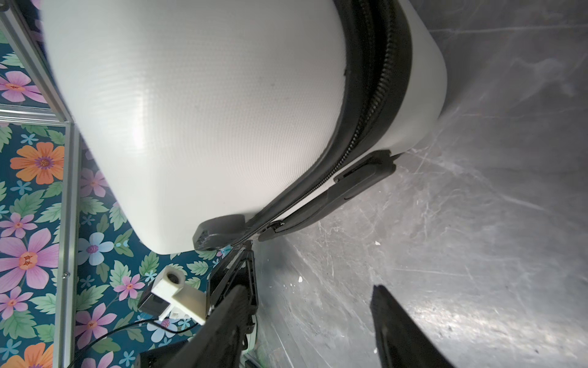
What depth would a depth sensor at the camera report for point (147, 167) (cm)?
roughly 7.8 cm
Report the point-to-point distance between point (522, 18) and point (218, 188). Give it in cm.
roughly 21.2 cm
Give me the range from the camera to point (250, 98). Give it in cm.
roughly 7.3 cm
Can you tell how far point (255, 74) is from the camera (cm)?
roughly 7.0 cm
